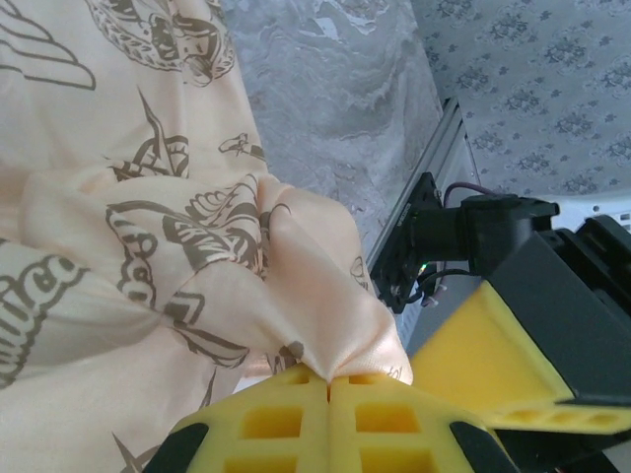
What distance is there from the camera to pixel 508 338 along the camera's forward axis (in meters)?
0.101

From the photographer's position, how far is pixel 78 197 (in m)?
0.145

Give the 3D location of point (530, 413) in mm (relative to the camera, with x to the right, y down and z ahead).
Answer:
(55, 46, 100)

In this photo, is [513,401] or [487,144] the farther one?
[487,144]

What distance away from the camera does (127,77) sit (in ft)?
0.674

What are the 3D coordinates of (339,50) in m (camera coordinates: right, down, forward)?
(0.019, -0.181, 0.373)

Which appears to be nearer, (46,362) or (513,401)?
(513,401)

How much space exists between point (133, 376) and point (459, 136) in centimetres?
63.3

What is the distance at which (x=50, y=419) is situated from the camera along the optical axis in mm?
138

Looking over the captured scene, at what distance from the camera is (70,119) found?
182 mm

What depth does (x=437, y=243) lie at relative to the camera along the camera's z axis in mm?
432

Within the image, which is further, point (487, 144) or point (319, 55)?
point (487, 144)

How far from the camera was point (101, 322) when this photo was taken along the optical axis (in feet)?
0.448

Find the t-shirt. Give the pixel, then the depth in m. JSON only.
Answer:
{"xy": [149, 227], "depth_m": 0.133}

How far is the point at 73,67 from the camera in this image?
0.602ft

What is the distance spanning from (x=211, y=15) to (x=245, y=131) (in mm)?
71

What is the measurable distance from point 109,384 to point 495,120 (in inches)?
26.65
